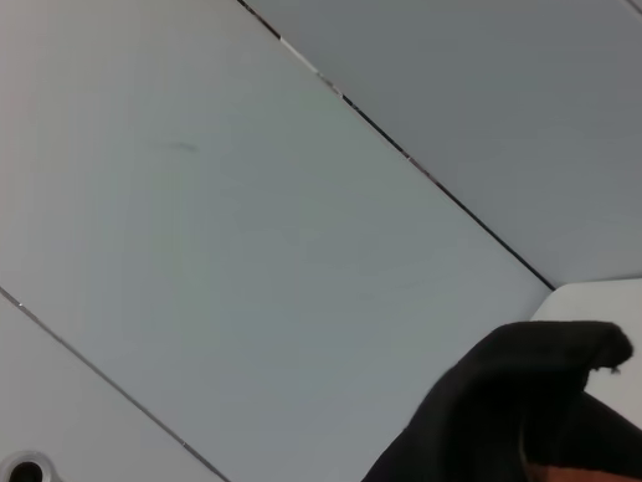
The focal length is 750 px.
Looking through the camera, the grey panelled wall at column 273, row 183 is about 865 mm away.
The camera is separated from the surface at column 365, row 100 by 863 mm.
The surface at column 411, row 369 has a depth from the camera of 885 mm.
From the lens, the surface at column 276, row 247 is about 858 mm away.
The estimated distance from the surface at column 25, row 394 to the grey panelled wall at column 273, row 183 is 348 mm.
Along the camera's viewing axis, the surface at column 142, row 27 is 847 mm out.
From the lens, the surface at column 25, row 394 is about 778 mm away.
